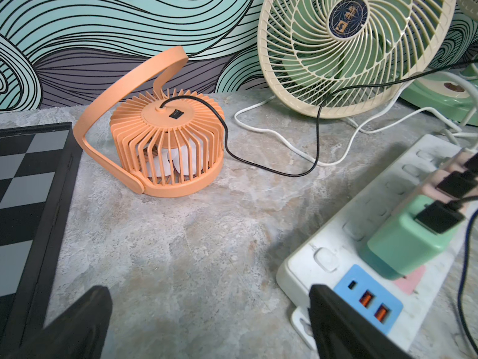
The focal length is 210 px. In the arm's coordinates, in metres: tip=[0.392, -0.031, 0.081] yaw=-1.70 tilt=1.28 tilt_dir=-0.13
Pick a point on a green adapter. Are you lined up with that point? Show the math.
Green adapter: at (406, 242)
Where the gripper would land if lowered vertically: (210, 333)
Error right in the picture ≈ 0.119 m
Error up in the picture ≈ 0.031 m
Picture right, in the arm's axes = (cos(yaw), sin(yaw)) = (cos(-1.70), sin(-1.70)) = (-0.129, -0.992)
Picture up, in the arm's axes = (-sin(yaw), cos(yaw)) = (0.992, -0.129)
Move = error right × picture right + error up × picture up = 0.119 × (-0.129, -0.992) + 0.031 × (0.992, -0.129) = (0.015, -0.122) m
Target = tip + move = (0.392, -0.031) + (0.015, -0.122) = (0.407, -0.153) m
Distance to move = √(0.015² + (-0.122)²) = 0.123 m
Lined up (within 0.02 m)? 0.123 ≥ 0.02, so no
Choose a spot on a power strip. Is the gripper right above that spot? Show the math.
Power strip: at (326, 257)
Where the gripper would land if lowered vertically: (210, 333)
Error right in the picture ≈ 0.087 m
Error up in the picture ≈ 0.038 m
Picture right, in the arm's axes = (cos(yaw), sin(yaw)) = (cos(-1.70), sin(-1.70)) = (-0.129, -0.992)
Picture up, in the arm's axes = (-sin(yaw), cos(yaw)) = (0.992, -0.129)
Move = error right × picture right + error up × picture up = 0.087 × (-0.129, -0.992) + 0.038 × (0.992, -0.129) = (0.026, -0.091) m
Target = tip + move = (0.392, -0.031) + (0.026, -0.091) = (0.418, -0.122) m
Distance to move = √(0.026² + (-0.091)²) = 0.095 m
Lined up (within 0.02 m)? 0.095 ≥ 0.02, so no
